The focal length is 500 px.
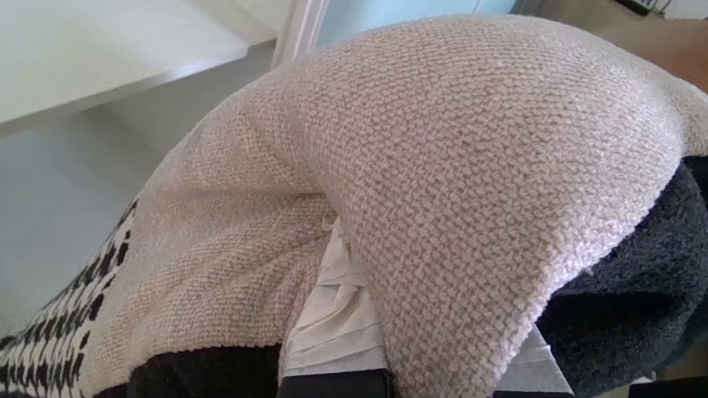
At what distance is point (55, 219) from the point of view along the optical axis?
3.471 ft

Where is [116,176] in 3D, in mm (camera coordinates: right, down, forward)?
(-561, -53, 1171)

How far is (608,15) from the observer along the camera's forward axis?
5.773 feet

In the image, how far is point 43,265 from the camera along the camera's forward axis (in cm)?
97.1

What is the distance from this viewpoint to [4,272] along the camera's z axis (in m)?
0.932

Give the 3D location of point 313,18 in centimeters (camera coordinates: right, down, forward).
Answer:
(-5.6, -24.7, 69.5)

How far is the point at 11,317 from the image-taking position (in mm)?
872

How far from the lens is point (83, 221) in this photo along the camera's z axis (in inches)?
42.49

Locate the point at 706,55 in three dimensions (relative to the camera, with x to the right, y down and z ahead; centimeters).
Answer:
(13.6, -5.5, 19.2)

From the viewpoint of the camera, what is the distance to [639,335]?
0.124m

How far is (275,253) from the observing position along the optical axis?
13.5 centimetres

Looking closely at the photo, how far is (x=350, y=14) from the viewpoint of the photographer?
817mm
